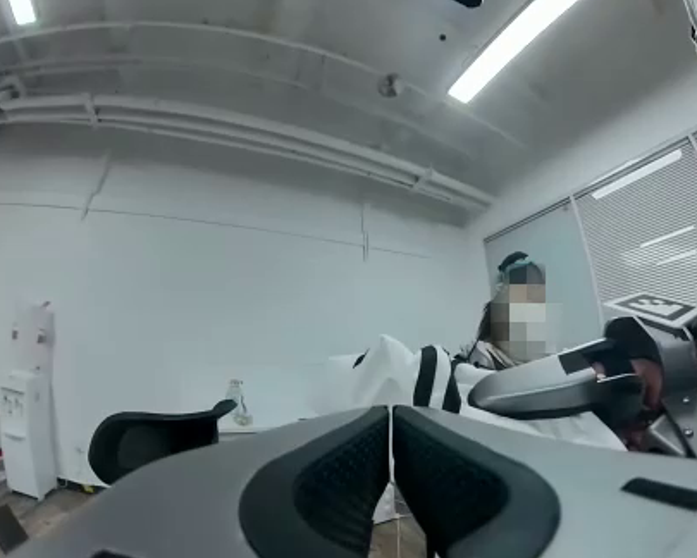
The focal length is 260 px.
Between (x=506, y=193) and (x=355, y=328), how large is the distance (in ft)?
7.180

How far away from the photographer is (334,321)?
217.3cm

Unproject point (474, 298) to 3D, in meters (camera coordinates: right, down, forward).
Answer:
(1.413, 0.224, 2.693)

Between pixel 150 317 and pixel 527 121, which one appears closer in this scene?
pixel 150 317

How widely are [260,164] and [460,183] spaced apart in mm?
1963

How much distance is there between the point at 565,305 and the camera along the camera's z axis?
1.724 meters

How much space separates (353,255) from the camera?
242.2 centimetres

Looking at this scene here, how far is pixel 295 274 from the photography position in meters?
2.183

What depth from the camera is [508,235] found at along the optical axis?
2393 mm

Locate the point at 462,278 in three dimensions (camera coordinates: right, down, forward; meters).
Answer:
(1.298, -0.013, 2.779)

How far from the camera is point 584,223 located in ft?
5.324

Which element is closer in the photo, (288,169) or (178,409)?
(178,409)

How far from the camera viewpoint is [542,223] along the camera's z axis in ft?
6.619

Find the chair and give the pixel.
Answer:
(160, 441)

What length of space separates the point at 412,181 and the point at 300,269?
52.70 inches

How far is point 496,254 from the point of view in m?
2.518

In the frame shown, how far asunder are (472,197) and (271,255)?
2.176 metres
